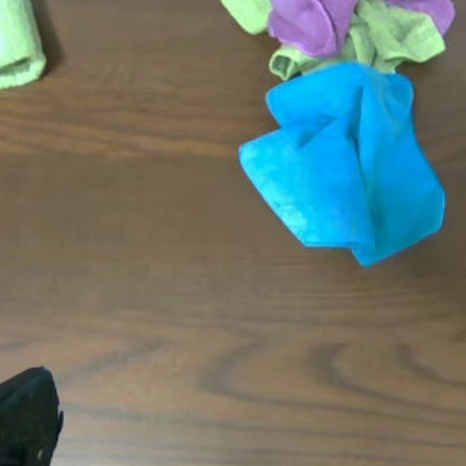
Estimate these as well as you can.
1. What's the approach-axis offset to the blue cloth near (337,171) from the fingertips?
Along the gripper's pointing direction, the blue cloth near (337,171) lies ahead of the fingertips by 32.8 cm.
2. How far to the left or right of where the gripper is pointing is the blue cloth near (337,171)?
Relative to the jaws, the side-to-side position of the blue cloth near (337,171) is 5.1 cm to the right.
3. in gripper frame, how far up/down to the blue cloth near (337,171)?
The up/down move of the end effector in its own frame that lines it up with the blue cloth near (337,171) is 5.5 cm down.
